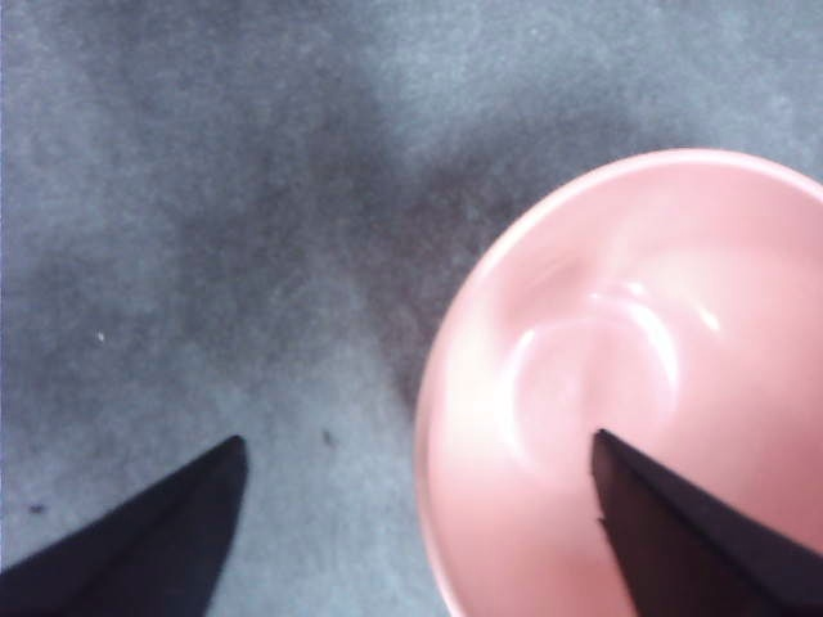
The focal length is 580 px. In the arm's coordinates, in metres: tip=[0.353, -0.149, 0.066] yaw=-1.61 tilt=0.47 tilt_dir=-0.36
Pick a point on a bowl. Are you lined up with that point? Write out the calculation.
Bowl: pixel (647, 307)
Going straight down, the gripper lands at: (425, 449)
Offset right in the image ≈ 0.069 m
Offset up in the image ≈ 0.033 m
Image right, in the arm's axes = (cos(yaw), sin(yaw)) = (cos(-1.61), sin(-1.61)) = (-0.039, -0.999)
Image up, in the arm's axes = (-sin(yaw), cos(yaw)) = (0.999, -0.039)
Move = offset right × image right + offset up × image up = 0.069 × (-0.039, -0.999) + 0.033 × (0.999, -0.039) = (0.030, -0.070) m
Goal = tip + move = (0.353, -0.149) + (0.030, -0.070) = (0.383, -0.219) m
Distance to move = √(0.030² + (-0.070)²) = 0.076 m
Lined up (within 0.02 m)? 0.076 ≥ 0.02, so no
